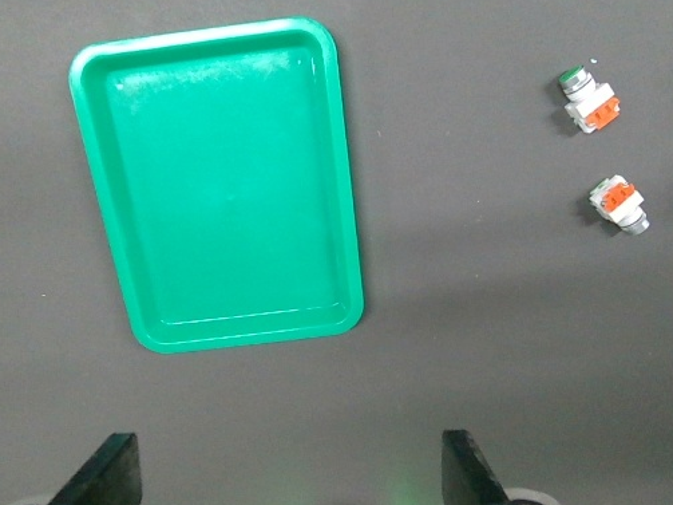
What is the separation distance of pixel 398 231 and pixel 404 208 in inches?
1.05

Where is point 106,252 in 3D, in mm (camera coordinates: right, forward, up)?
(-261, 582, 0)

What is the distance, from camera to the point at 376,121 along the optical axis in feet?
1.804

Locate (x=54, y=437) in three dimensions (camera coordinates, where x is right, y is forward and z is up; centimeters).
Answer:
(-36.4, 64.8, -23.8)

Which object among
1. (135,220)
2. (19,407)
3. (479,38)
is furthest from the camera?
(19,407)

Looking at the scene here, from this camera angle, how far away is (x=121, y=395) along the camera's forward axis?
634 millimetres

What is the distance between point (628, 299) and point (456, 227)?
22.8 cm

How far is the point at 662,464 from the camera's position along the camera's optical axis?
2.237ft

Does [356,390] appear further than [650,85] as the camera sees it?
Yes

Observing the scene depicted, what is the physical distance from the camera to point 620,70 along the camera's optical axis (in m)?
0.543

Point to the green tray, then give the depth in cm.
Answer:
(220, 185), 56.3 cm

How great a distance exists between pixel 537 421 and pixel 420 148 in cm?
38.0

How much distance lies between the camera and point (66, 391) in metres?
0.630

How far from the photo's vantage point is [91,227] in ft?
1.881

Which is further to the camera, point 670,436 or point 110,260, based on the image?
point 670,436

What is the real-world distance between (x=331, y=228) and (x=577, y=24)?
0.323 meters

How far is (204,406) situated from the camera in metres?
0.641

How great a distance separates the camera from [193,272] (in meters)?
0.590
